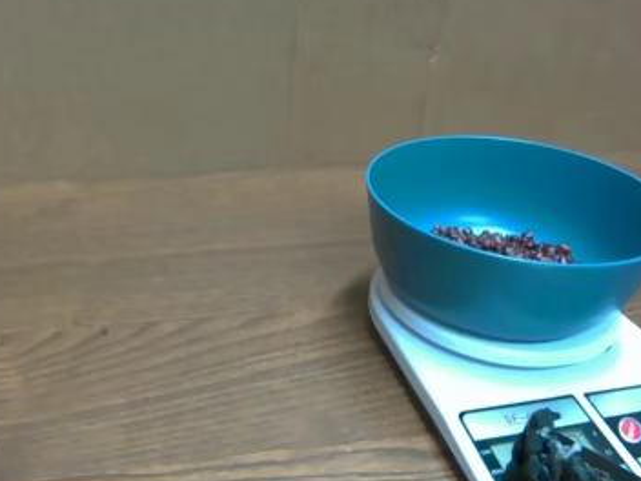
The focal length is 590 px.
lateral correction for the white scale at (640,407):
right
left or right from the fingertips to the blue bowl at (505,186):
right
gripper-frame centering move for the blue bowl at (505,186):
right: 19 centimetres / down: 7 centimetres
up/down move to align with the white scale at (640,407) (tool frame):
down: 14 centimetres
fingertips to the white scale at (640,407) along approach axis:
17 centimetres
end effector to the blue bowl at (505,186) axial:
32 centimetres
